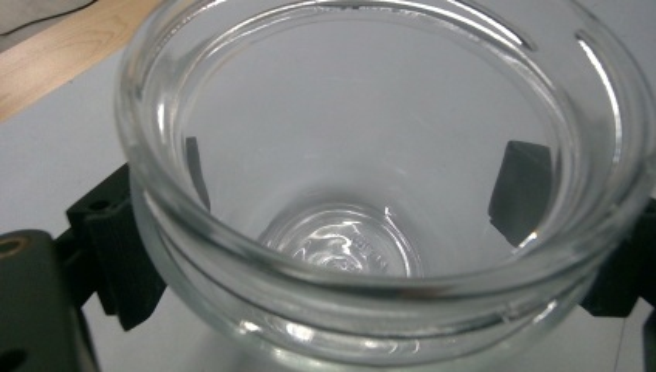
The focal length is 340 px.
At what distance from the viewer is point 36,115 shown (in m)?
0.179

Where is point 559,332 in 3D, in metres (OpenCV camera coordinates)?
(0.089, 0.056, 0.126)

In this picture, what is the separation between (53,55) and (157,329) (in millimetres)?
220

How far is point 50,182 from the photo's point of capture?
159 mm

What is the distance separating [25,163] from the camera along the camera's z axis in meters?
0.164

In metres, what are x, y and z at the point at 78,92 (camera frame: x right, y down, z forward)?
(-0.140, -0.053, 0.188)

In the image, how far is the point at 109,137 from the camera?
173 millimetres

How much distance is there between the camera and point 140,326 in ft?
0.416

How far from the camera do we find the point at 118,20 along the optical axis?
257mm

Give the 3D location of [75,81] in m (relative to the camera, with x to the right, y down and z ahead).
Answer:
(-0.145, -0.060, 0.192)

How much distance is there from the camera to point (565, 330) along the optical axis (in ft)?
0.415

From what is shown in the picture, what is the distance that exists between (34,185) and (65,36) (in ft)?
0.486

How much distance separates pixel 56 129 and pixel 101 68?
0.046m

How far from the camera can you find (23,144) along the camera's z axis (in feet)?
0.556

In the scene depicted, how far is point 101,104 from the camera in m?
0.184

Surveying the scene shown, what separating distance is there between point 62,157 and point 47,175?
0.037 ft
